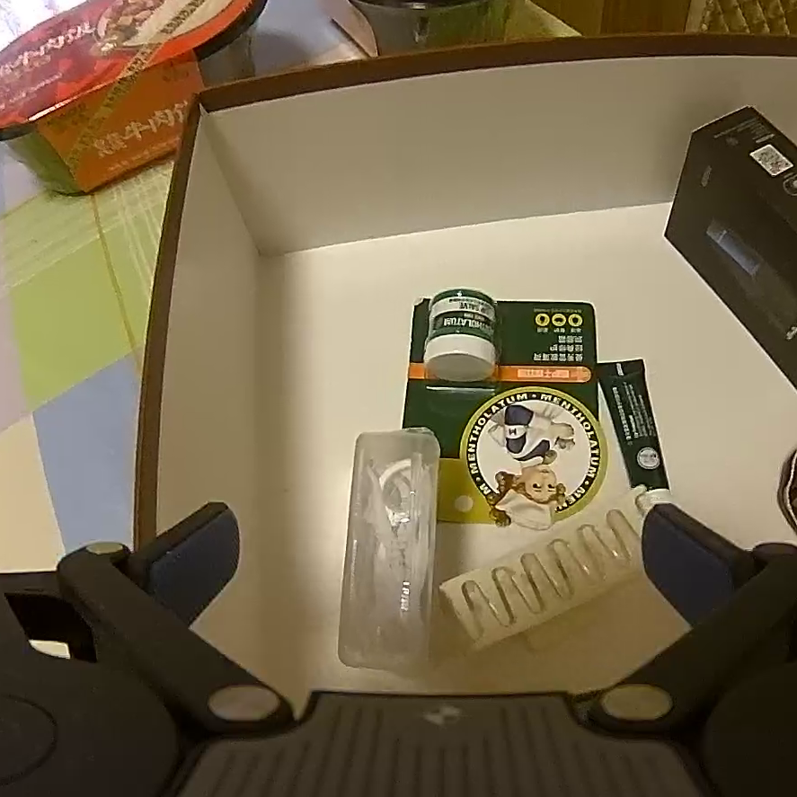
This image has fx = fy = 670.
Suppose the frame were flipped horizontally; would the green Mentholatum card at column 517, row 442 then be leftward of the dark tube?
No.
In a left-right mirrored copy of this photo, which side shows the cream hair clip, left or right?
Left.
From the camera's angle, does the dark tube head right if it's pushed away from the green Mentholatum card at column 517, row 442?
Yes.
